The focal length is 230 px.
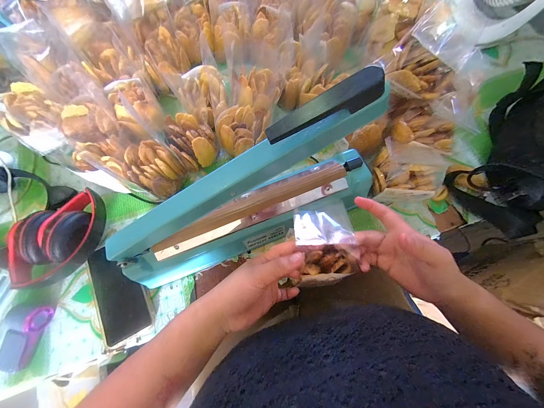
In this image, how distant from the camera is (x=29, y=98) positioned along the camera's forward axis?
406 millimetres

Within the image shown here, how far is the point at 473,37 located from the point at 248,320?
0.703 metres

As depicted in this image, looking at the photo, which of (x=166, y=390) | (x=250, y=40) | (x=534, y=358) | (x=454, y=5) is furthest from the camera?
(x=454, y=5)

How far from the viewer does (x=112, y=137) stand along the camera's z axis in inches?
16.36

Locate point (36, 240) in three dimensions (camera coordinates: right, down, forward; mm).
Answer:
(-365, 57, 358)

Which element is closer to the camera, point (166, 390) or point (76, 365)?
point (166, 390)

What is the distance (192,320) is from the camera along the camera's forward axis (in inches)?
8.89

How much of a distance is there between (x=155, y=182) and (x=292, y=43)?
0.365 meters

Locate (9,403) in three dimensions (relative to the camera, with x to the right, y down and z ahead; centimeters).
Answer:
(-62.6, 47.5, 54.9)

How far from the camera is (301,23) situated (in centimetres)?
45.9

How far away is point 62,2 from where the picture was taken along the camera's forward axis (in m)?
0.440

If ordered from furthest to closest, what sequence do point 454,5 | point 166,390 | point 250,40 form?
point 454,5
point 250,40
point 166,390

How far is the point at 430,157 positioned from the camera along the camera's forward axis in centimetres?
33.9

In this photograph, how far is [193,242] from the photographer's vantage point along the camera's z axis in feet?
1.098

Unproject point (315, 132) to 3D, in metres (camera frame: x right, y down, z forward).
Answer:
(0.043, -0.071, 0.227)

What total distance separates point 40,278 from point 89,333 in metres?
0.126

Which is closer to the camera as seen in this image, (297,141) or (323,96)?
(323,96)

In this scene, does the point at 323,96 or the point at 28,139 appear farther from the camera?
the point at 28,139

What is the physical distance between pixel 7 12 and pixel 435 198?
95.6cm

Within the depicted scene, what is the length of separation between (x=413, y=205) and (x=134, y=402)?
1.495 ft

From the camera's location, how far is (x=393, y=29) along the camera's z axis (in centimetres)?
39.2

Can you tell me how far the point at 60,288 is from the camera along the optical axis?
397 millimetres

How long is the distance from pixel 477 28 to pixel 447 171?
331 millimetres
